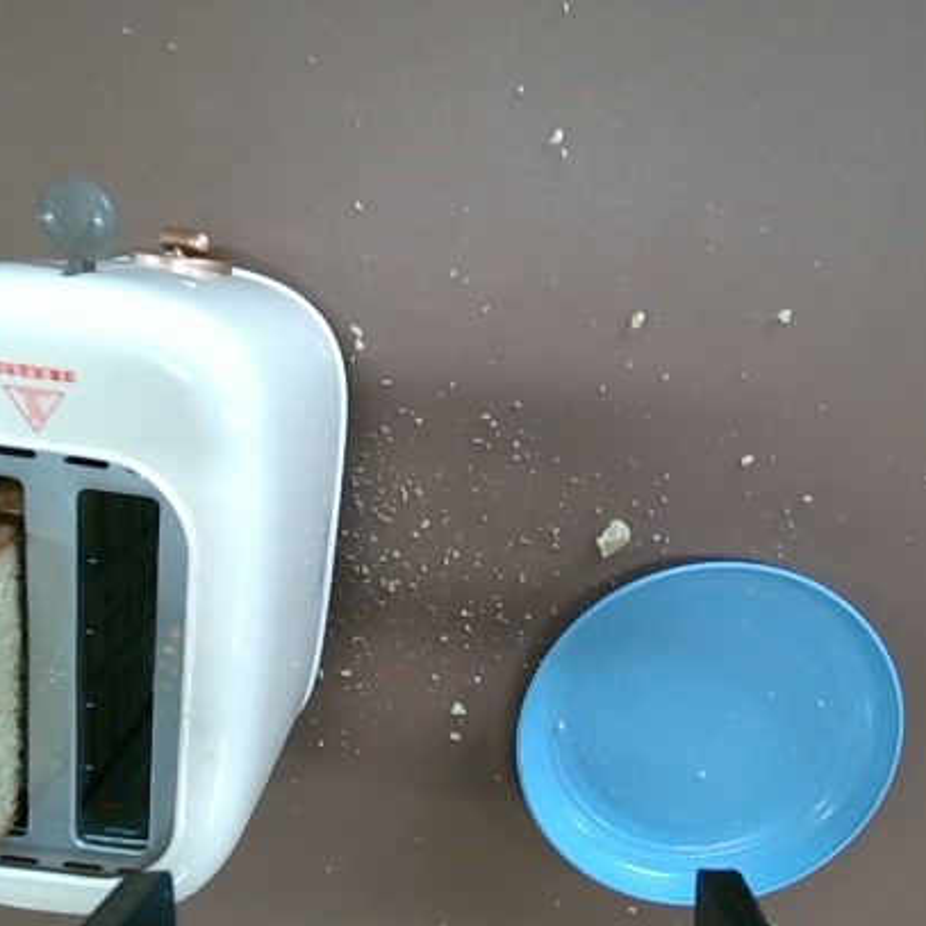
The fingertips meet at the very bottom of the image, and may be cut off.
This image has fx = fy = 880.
| closest to fingertips between the toaster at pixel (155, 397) and the plate at pixel (710, 717) | toaster |
